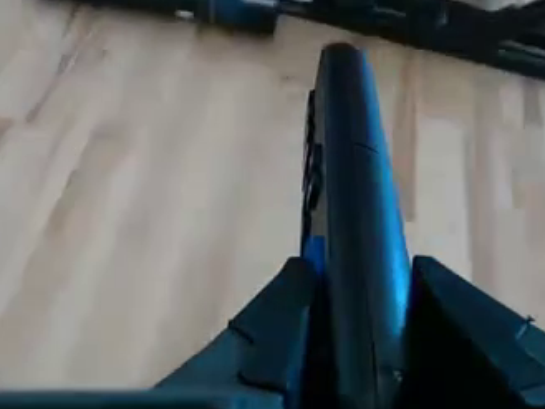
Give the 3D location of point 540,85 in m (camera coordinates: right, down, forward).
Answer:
(0.290, -0.129, 0.553)

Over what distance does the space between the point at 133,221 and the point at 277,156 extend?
0.127 metres

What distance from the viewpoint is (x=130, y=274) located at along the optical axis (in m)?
0.374

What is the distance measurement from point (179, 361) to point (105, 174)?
15.6cm

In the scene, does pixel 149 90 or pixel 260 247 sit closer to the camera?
pixel 260 247

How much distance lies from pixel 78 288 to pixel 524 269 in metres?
0.330

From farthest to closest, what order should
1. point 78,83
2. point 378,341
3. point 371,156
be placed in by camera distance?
point 78,83, point 371,156, point 378,341

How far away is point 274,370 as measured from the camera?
0.063m

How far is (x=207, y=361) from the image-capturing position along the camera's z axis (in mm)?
66

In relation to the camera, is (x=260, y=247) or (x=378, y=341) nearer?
(x=378, y=341)

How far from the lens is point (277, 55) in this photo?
516 mm

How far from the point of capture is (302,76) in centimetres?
50.4

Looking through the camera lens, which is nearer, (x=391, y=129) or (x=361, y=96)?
(x=361, y=96)

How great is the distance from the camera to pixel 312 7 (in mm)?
540

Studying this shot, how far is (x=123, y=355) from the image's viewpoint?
34.2cm

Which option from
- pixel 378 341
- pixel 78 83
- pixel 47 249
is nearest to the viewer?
pixel 378 341

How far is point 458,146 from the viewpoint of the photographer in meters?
0.481

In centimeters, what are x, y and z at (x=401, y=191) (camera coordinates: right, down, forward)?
(10.8, -1.1, 44.0)

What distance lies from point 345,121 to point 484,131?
0.421 metres

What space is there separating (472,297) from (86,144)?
39.1 cm

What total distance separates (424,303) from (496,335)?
21 mm

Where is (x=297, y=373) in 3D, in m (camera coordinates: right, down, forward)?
(0.003, 0.021, 0.069)

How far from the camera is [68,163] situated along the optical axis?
0.416m
